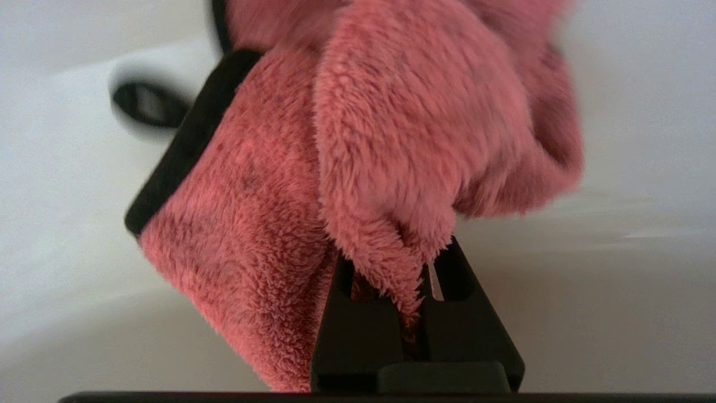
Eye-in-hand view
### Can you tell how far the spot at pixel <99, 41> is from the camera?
5.9 in

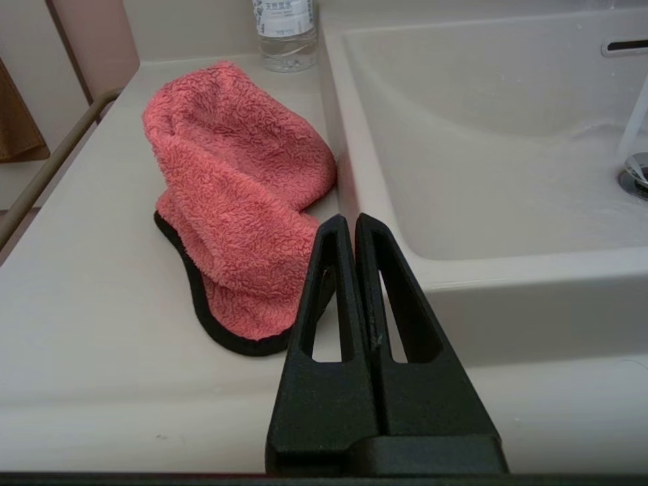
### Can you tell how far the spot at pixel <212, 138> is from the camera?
9.3 in

